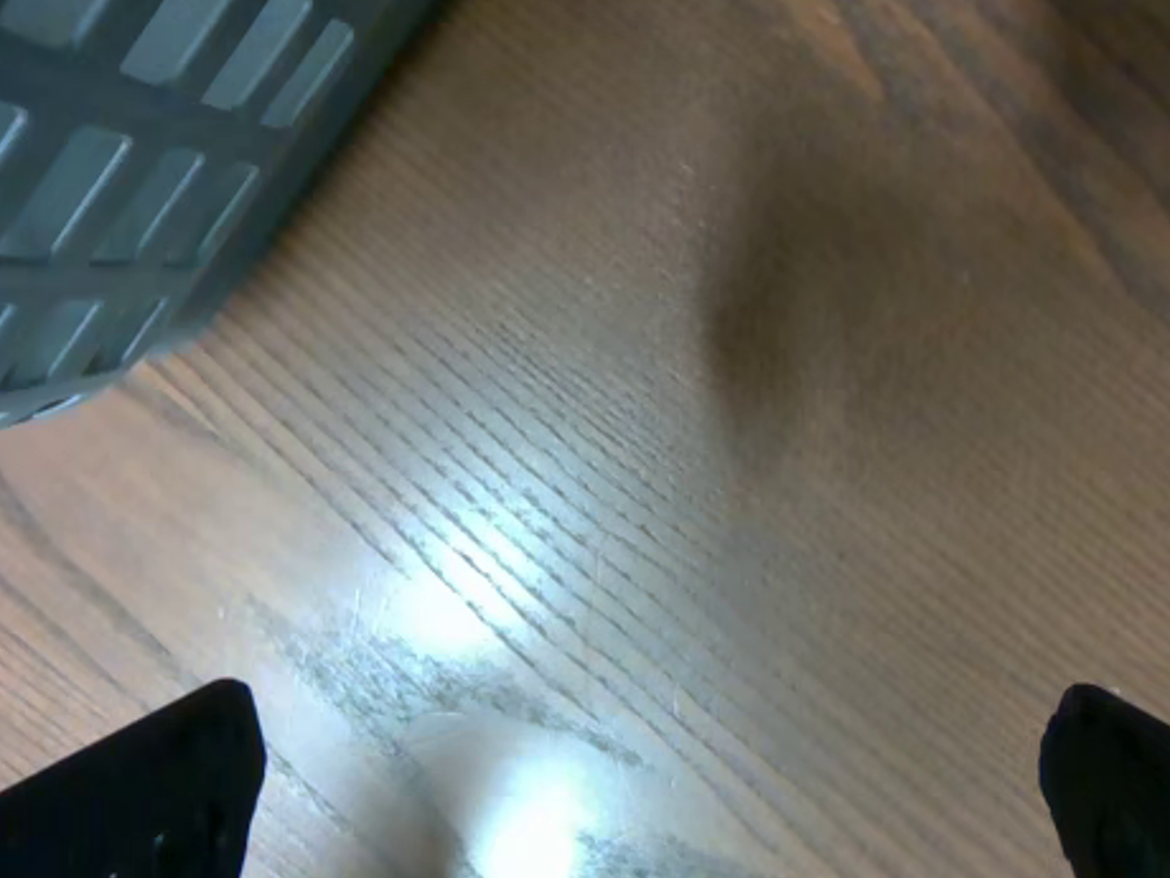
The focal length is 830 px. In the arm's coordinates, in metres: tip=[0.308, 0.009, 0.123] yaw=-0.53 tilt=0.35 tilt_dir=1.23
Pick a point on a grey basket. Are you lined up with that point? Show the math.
Grey basket: at (82, 125)
Spot straight below the gripper: (677, 511)
Offset right in the image ≈ -0.089 m
Offset up in the image ≈ 0.078 m
Image right, in the arm's axes = (cos(yaw), sin(yaw)) = (cos(-0.53), sin(-0.53)) = (0.863, -0.506)
Image up, in the arm's axes = (-sin(yaw), cos(yaw)) = (0.506, 0.863)
Move = offset right * image right + offset up * image up = -0.089 * (0.863, -0.506) + 0.078 * (0.506, 0.863) = (-0.037, 0.112) m
Goal = tip + move = (0.308, 0.009) + (-0.037, 0.112) = (0.271, 0.121) m
Distance to move = sqrt((-0.037)^2 + 0.112^2) = 0.118 m
Lined up (within 0.02 m)? 0.118 >= 0.02, so no
